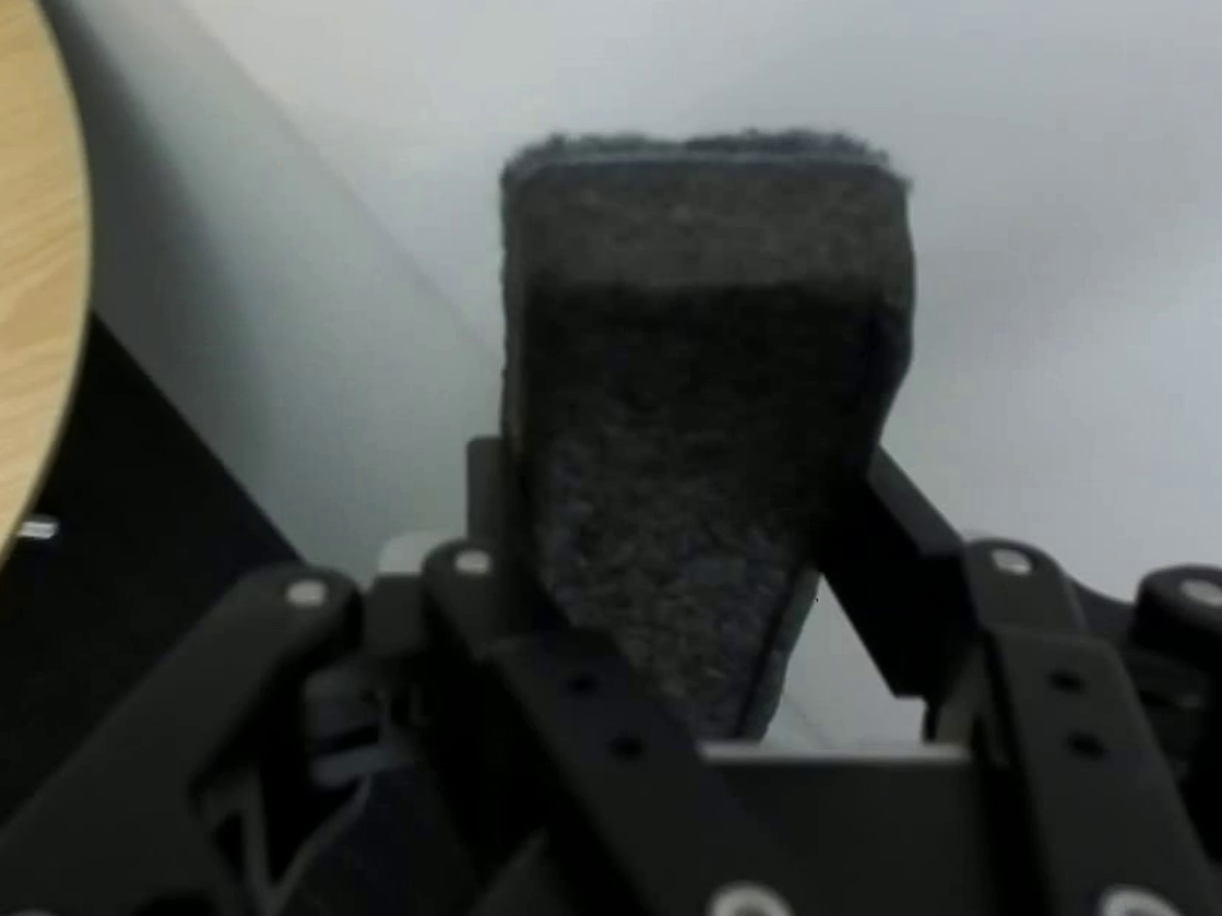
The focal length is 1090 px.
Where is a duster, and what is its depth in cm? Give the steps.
Location: (716, 339)
Edges: (504, 437), (881, 434)
Span in pixels = sqrt((881 - 504)^2 + (437 - 434)^2) = 377 px
Physical span ≈ 4.8 cm
Distance = focal length * physical span / span in pixels = 1090 * 4.8 / 377 = 13.9 cm
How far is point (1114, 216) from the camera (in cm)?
23.9
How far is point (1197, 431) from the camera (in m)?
0.25
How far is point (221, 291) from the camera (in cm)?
82.7
